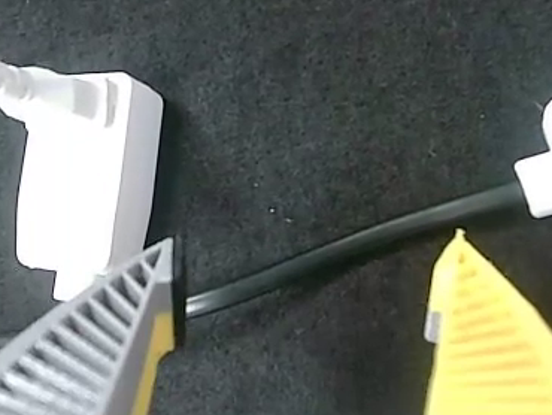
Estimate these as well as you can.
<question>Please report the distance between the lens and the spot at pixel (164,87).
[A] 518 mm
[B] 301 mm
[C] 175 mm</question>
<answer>C</answer>
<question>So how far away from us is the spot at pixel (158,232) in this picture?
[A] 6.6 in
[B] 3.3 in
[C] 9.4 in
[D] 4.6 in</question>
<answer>A</answer>
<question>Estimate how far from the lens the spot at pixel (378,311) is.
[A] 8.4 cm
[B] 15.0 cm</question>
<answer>B</answer>
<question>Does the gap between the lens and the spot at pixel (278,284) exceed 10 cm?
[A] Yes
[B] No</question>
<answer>A</answer>
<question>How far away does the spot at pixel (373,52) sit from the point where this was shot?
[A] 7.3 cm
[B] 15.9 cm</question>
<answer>B</answer>
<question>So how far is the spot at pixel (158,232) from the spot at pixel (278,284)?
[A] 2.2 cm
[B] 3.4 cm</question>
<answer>B</answer>
